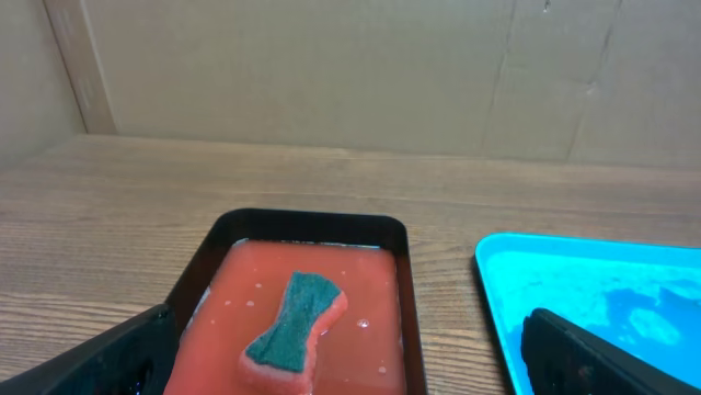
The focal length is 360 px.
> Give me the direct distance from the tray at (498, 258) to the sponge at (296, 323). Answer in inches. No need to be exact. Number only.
9
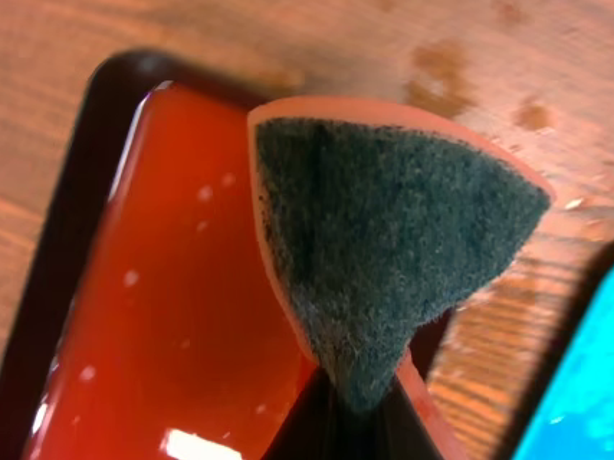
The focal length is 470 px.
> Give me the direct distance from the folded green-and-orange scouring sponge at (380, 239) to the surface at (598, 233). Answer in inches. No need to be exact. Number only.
8
